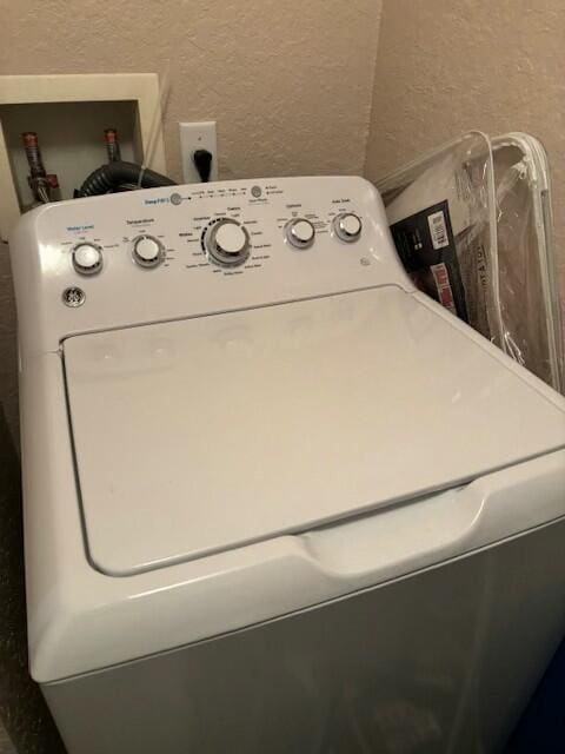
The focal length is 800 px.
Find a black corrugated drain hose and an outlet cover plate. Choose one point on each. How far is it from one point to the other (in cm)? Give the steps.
Black corrugated drain hose: pixel (121, 178), depth: about 147.9 cm
Outlet cover plate: pixel (197, 143), depth: about 160.1 cm
Difference across the image: about 16.1 cm
Depth difference = 160.1 - 147.9 = 12.2 cm
Straight-line distance = sqrt(difference across the image^2 + depth difference^2) = sqrt(16.1^2 + 12.2^2) = 20.2 cm
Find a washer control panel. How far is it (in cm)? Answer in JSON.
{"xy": [194, 251], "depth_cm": 133.1}
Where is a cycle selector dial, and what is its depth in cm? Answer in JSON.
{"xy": [227, 243], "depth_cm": 133.0}
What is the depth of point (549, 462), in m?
1.043
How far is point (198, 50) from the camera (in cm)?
151.2
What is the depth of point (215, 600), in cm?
91.9
